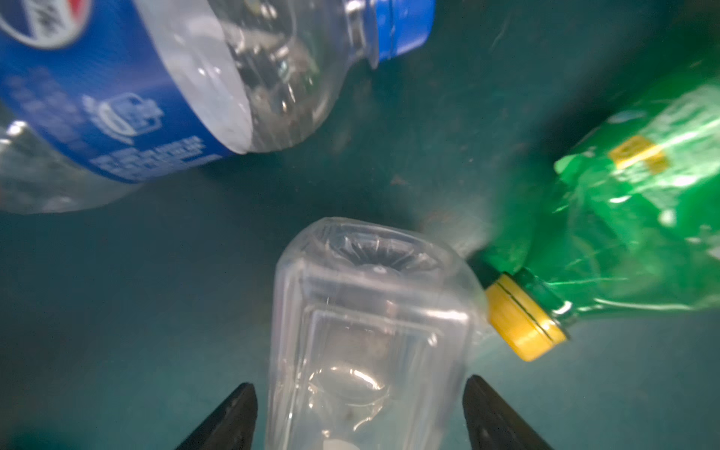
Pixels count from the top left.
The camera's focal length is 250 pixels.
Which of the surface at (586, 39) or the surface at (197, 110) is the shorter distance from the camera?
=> surface at (197, 110)
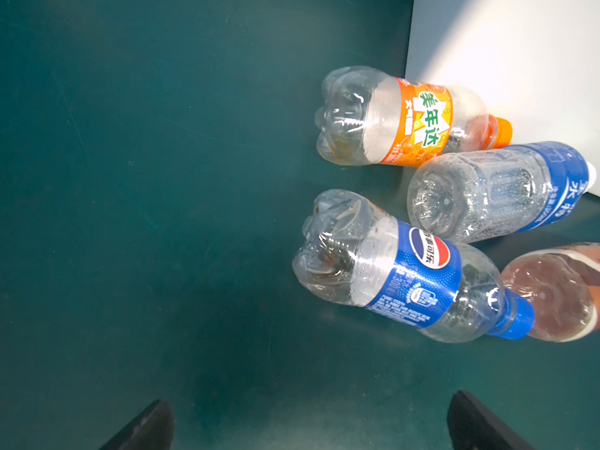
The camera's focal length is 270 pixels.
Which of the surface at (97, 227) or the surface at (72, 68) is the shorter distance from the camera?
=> surface at (97, 227)
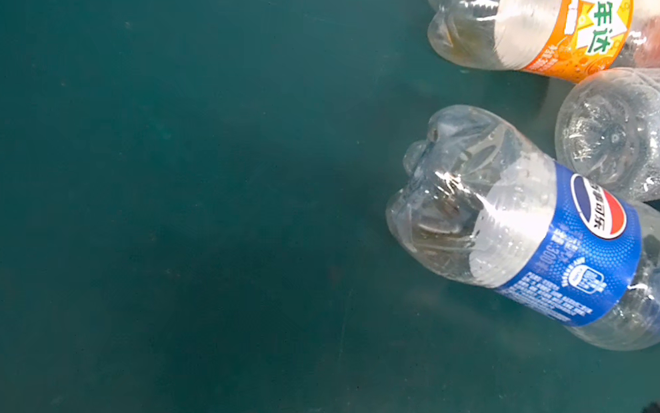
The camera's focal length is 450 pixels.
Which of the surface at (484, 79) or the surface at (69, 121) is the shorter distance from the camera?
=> surface at (69, 121)
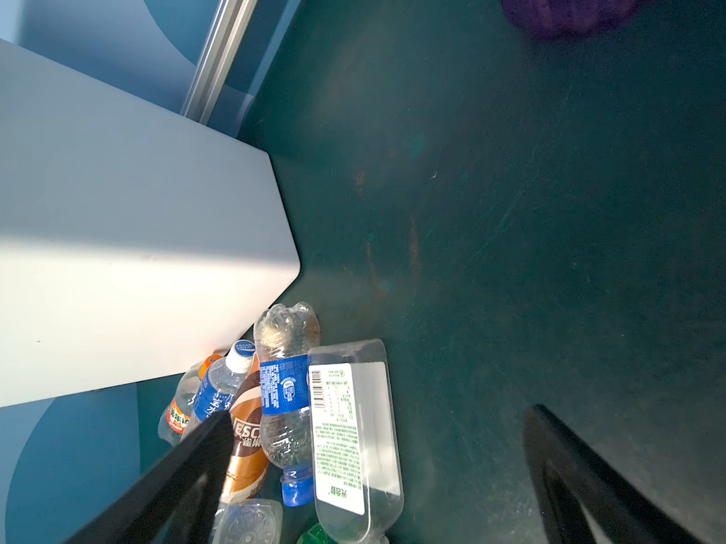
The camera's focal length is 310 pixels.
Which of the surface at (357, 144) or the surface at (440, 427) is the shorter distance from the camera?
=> surface at (440, 427)
